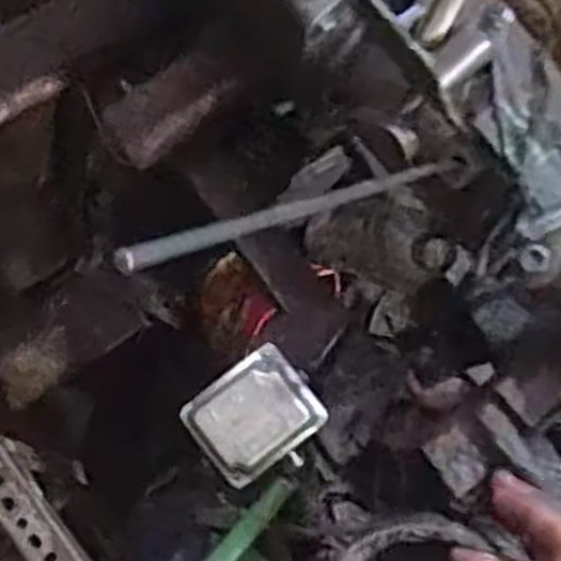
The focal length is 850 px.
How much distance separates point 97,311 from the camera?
112.1 centimetres

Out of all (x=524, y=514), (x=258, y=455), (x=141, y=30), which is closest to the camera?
(x=524, y=514)

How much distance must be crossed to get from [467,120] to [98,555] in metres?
0.803

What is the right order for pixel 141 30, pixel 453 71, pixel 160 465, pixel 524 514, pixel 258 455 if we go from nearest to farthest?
pixel 524 514 → pixel 453 71 → pixel 258 455 → pixel 141 30 → pixel 160 465

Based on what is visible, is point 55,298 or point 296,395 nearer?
point 296,395

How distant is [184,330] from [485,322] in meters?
0.474

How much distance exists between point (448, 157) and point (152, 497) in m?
0.709

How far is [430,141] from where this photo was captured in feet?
1.768

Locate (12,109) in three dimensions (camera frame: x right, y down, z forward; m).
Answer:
(-0.221, -0.140, 0.702)

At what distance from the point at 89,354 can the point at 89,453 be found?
5.18 inches

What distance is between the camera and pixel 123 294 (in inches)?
43.82

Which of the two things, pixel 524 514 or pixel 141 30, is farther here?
pixel 141 30

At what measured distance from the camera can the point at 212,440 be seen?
618mm

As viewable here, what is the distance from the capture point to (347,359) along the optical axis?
67.0 cm

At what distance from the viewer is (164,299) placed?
1096 millimetres

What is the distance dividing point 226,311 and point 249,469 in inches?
18.09

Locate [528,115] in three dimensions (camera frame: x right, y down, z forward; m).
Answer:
(0.152, -0.101, 0.528)

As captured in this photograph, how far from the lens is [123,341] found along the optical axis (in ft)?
3.673

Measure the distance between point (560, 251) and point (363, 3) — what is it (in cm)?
19.4

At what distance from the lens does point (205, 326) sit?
42.67 inches

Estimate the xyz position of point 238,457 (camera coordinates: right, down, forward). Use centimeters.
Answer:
(-3.0, 12.8, 61.5)

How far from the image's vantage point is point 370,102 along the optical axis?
61.7 centimetres

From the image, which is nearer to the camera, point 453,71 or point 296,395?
point 453,71
